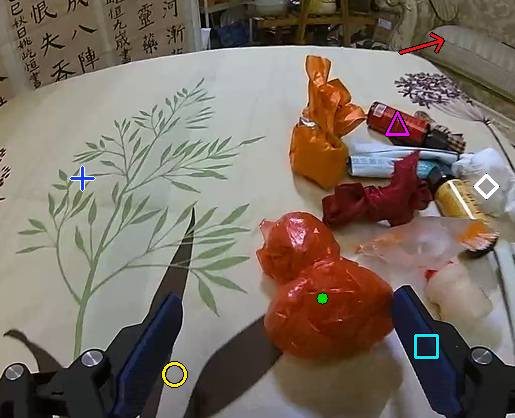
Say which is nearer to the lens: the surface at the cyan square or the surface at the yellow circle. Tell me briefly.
The surface at the cyan square is nearer.
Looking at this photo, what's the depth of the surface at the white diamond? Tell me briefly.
Somewhere near 6.3 inches.
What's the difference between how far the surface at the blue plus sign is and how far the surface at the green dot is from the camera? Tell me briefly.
Roughly 4.5 inches.
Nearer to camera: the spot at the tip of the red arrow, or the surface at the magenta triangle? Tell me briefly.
The surface at the magenta triangle is closest.
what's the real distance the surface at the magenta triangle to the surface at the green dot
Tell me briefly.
approx 7.1 inches
